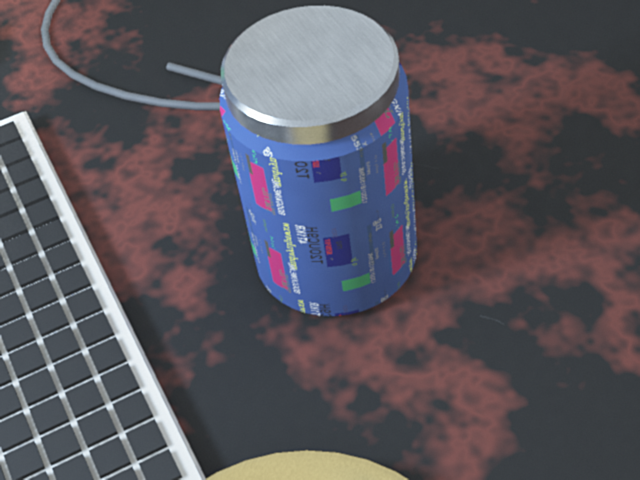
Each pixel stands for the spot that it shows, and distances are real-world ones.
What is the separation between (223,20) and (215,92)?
72 millimetres

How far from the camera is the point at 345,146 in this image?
49.7 cm

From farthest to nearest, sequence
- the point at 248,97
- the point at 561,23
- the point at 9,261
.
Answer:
the point at 561,23 > the point at 9,261 > the point at 248,97

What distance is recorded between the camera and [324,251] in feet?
1.792

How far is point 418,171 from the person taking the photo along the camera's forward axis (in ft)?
2.152

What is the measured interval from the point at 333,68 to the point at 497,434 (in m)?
0.194

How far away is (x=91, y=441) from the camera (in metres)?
0.541

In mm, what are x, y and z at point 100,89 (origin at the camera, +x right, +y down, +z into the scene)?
(-143, -98, 726)

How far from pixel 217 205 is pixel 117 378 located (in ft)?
0.445

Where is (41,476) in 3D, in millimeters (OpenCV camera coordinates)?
(-133, 113, 532)

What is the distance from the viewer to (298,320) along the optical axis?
1.955ft

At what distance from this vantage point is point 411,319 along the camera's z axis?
58.9 centimetres

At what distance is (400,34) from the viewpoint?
2.414 ft

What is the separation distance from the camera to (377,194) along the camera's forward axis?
528 millimetres

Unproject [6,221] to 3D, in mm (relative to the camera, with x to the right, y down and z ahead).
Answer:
(-181, -11, 641)

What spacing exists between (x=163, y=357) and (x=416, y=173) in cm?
18.5

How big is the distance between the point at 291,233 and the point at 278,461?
109 millimetres

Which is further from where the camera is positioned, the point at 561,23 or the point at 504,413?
the point at 561,23

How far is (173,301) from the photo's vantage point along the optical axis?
0.613 m

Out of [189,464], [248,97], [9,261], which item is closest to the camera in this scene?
[248,97]

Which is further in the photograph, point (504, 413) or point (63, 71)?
point (63, 71)

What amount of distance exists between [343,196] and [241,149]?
52 millimetres

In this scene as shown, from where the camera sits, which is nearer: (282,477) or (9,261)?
(282,477)
